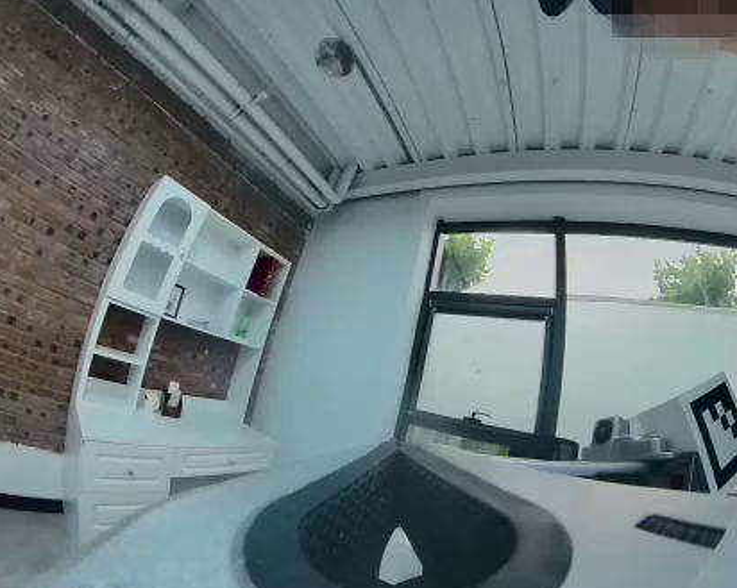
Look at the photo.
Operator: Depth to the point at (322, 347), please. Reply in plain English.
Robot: About 1.96 m from the camera.
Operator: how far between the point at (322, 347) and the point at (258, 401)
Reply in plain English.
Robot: Estimated: 0.77 m.
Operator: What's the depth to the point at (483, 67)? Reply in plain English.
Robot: Close to 1.20 m.
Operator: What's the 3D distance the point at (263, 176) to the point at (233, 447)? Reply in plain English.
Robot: 1.94 m or so.
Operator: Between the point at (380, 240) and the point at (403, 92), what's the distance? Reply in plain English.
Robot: Somewhere around 1.06 m.
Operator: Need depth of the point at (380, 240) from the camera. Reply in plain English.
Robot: It's about 2.09 m away.
